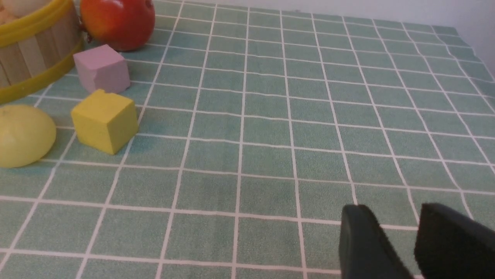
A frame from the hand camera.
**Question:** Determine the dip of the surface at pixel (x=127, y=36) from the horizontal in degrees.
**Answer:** 76

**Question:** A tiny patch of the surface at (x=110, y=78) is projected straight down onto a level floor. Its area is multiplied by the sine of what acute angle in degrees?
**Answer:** 0

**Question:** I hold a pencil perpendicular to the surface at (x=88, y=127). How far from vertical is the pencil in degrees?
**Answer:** 89

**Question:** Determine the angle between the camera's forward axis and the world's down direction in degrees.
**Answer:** 47

